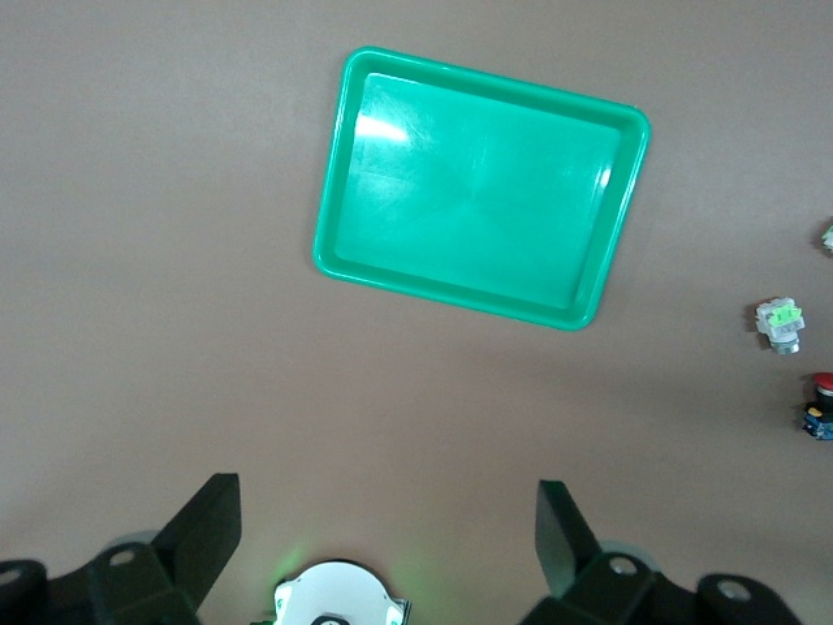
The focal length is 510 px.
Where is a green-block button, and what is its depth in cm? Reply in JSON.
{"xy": [778, 324], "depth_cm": 57.8}
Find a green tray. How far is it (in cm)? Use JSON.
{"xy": [482, 182], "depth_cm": 57.9}
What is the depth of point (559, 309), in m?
0.608
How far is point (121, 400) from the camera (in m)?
0.665
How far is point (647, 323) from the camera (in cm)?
61.3
